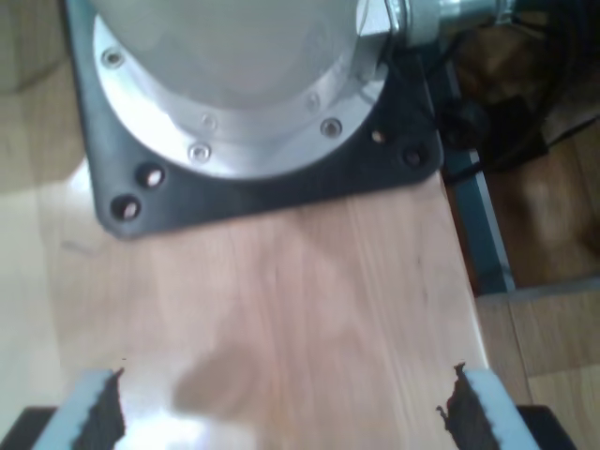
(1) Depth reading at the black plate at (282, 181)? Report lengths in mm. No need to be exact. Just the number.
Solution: 226
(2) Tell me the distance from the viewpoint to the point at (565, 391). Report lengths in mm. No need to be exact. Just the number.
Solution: 986
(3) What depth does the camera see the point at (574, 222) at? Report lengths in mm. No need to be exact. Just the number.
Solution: 1012
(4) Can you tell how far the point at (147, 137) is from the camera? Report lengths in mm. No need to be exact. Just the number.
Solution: 229
